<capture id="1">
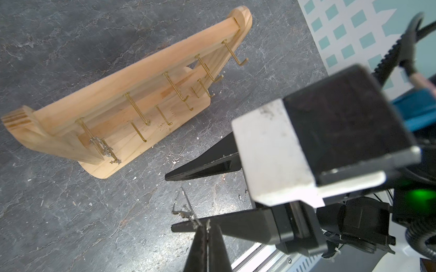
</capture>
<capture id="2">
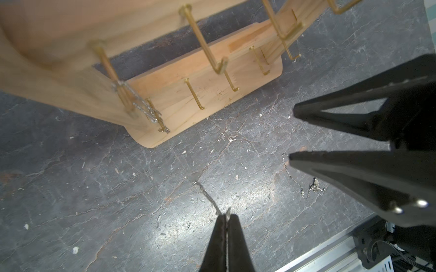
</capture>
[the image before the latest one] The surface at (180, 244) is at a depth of 30.1 cm.
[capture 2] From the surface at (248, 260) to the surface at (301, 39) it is 33.3 cm.
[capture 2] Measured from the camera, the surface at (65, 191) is 21.4 cm away.
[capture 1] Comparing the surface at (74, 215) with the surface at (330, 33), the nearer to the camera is the surface at (74, 215).
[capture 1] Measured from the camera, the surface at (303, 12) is 62.0 cm away.
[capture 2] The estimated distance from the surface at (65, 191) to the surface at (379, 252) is 51.0 cm.
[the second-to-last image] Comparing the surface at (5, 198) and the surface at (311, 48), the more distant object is the surface at (311, 48).
